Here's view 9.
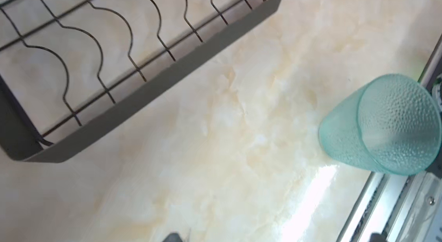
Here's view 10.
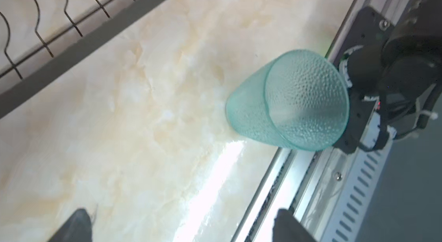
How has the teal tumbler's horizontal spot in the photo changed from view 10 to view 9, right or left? Right.
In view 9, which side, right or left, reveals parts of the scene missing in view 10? Left.
